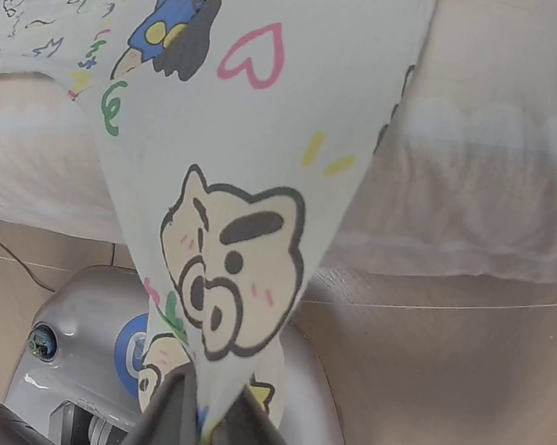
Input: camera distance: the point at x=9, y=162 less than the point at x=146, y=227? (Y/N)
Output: N
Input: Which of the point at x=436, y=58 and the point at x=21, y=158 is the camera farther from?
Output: the point at x=21, y=158
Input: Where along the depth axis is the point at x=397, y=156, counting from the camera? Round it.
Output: 12cm
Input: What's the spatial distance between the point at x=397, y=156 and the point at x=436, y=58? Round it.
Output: 4cm
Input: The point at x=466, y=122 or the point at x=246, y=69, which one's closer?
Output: the point at x=246, y=69
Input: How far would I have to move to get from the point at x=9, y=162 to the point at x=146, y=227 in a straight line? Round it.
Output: 15cm
